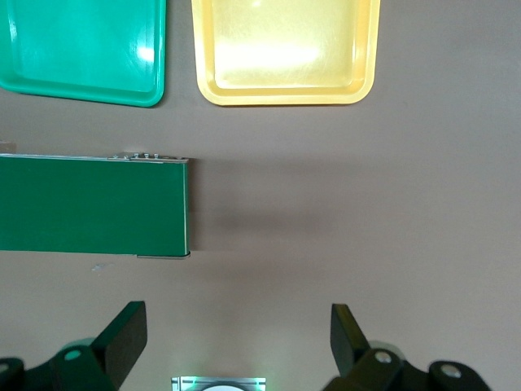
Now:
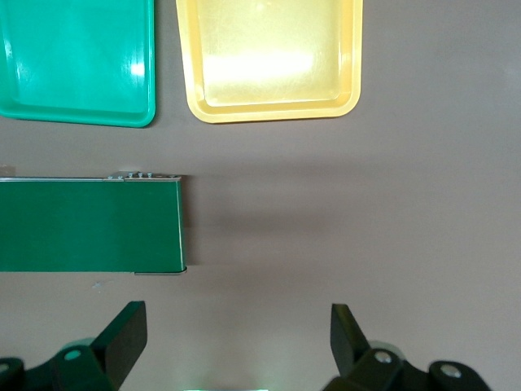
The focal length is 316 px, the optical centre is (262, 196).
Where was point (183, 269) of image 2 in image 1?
[186, 253]
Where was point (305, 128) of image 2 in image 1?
[316, 114]
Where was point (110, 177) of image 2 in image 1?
[115, 157]
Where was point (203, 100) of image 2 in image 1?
[214, 81]
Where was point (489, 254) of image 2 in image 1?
[492, 249]
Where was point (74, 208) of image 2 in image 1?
[77, 187]
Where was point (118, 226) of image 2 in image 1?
[122, 207]
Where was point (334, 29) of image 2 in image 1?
[350, 14]
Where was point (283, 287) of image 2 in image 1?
[286, 275]
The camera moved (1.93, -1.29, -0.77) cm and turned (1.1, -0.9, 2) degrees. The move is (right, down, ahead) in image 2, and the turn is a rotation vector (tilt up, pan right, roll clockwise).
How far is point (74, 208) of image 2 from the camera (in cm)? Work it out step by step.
In image 1: (77, 187)
Lens distortion: small
Without the rotation = (77, 187) rotated by (-1.1, 0.9, -2) degrees = (84, 199)
Parallax in x = 84 - 74 = 10 px
Pixels from centre = 84 - 262 = -178 px
Depth = (focal length * move right - pixels from centre * move ahead) / parallax = (316 * 1.93 - (-178) * (-0.77)) / 10 = (609.88 - 137.06) / 10 = 472.82 / 10 = 47.3 cm
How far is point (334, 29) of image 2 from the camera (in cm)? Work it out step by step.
In image 1: (350, 14)
Lens distortion: small
Without the rotation = (350, 14) rotated by (-1.1, 0.9, -2) degrees = (348, 18)
Parallax in x = 348 - 334 = 14 px
Pixels from centre = 348 - 262 = 86 px
Depth = (focal length * move right - pixels from centre * move ahead) / parallax = (316 * 1.93 - 86 * (-0.77)) / 14 = (609.88 - (-66.22)) / 14 = 676.1 / 14 = 48.3 cm
